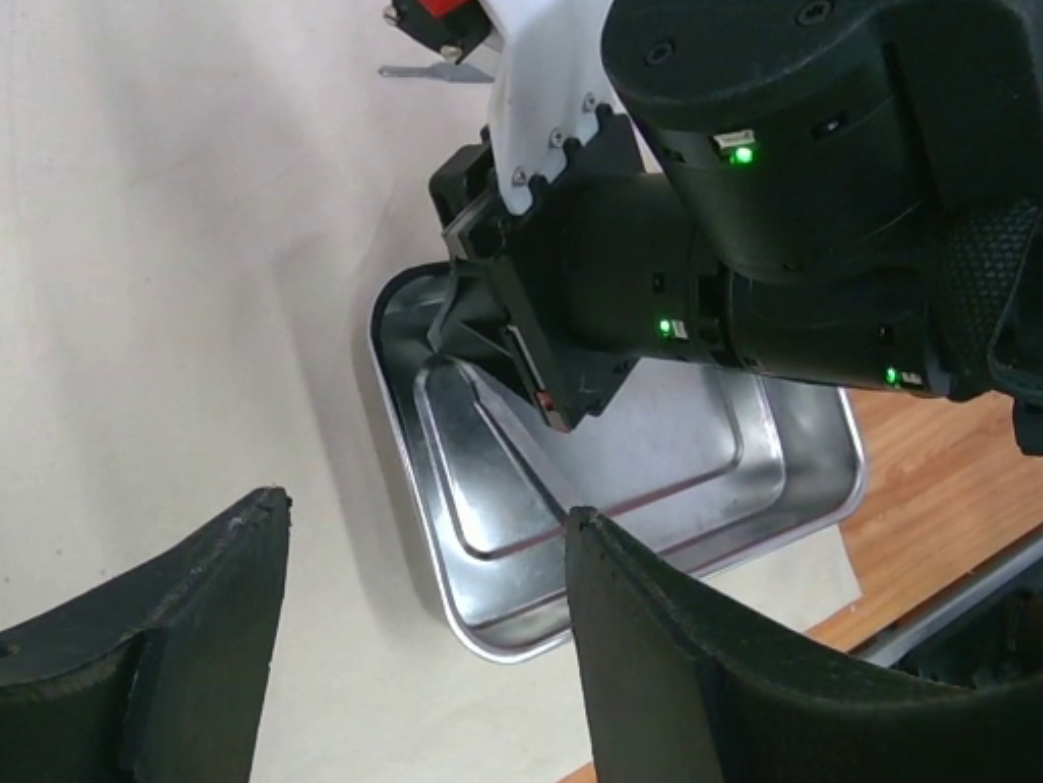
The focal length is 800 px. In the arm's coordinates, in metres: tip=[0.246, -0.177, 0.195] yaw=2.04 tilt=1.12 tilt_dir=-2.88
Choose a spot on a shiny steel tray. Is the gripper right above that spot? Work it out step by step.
Shiny steel tray: at (714, 464)
Spot straight below the gripper: (251, 545)
Gap right in the image: about 0.235 m
Gap up in the image: about 0.050 m
Image right, in the arm's axes = (cos(yaw), sin(yaw)) = (cos(2.04), sin(2.04)) = (-0.452, 0.892)
Image up, in the arm's axes = (-sin(yaw), cos(yaw)) = (-0.892, -0.452)
Move = gap right * image right + gap up * image up = 0.235 * (-0.452, 0.892) + 0.050 * (-0.892, -0.452) = (-0.151, 0.187) m
New position = tip + move = (0.246, -0.177) + (-0.151, 0.187) = (0.095, 0.010) m
Length of the move = sqrt((-0.151)^2 + 0.187^2) = 0.240 m
Lined up (within 0.02 m)? 0.240 >= 0.02, so no
